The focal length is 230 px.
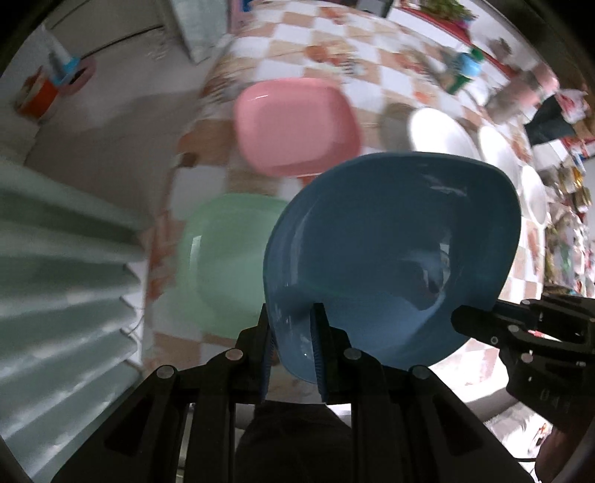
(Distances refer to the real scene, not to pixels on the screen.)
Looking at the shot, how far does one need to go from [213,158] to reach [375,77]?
0.894ft

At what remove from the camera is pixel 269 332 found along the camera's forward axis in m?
0.095

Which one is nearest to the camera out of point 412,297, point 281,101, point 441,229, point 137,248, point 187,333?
point 441,229

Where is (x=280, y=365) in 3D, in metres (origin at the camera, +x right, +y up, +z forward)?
(-0.013, -0.121, 0.227)

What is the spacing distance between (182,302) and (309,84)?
0.940 ft

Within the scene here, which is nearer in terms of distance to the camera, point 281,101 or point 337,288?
point 337,288

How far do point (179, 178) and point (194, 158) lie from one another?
0.028 meters

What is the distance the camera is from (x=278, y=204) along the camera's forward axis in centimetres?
21.5

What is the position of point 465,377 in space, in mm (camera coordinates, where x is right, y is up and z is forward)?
(277, -199, 245)

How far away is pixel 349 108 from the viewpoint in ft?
0.742

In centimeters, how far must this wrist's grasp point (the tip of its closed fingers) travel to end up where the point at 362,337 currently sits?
5.5

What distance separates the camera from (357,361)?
0.071 m

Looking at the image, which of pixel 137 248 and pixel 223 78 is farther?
pixel 137 248

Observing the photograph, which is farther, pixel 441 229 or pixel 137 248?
pixel 137 248

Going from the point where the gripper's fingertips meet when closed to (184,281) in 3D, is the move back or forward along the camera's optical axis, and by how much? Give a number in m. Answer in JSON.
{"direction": "forward", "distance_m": 0.071}

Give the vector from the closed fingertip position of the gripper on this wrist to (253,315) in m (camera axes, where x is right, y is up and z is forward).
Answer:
(-0.038, -0.026, 0.086)

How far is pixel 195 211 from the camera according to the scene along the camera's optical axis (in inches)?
8.78

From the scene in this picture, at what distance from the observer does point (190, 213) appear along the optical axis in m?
0.222

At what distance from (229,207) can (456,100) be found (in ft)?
1.480

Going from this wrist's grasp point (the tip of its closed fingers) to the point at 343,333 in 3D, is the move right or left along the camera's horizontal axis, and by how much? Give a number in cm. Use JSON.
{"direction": "right", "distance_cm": 2.2}

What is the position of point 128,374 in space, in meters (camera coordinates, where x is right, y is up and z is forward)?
(-0.647, -0.478, 0.635)

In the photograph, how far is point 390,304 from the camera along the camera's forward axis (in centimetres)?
14.3

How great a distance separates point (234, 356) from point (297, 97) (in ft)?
0.953

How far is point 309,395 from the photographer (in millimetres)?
227

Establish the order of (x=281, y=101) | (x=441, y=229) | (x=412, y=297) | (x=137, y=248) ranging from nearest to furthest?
(x=441, y=229)
(x=412, y=297)
(x=281, y=101)
(x=137, y=248)

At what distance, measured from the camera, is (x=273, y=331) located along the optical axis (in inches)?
3.91

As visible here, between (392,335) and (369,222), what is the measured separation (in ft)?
0.282
